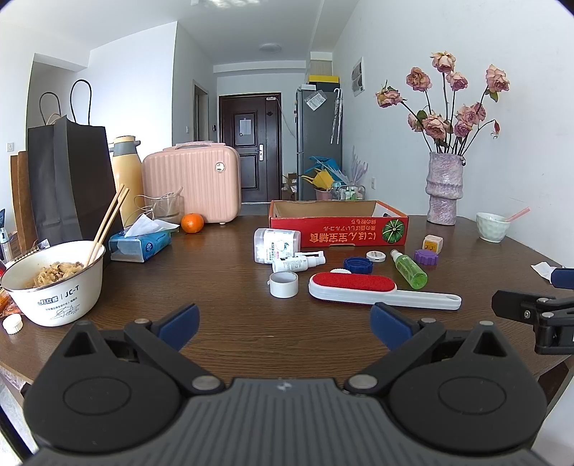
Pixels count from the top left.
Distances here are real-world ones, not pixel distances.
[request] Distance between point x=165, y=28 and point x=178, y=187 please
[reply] 298.9 centimeters
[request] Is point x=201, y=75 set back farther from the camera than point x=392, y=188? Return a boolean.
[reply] true
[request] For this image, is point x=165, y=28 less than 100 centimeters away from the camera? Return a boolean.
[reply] false
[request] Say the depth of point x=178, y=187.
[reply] 75.1 centimeters
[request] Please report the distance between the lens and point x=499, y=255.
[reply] 52.3 centimeters
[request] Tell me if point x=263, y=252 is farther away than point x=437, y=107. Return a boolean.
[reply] false
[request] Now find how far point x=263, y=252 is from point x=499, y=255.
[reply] 58.7 centimeters
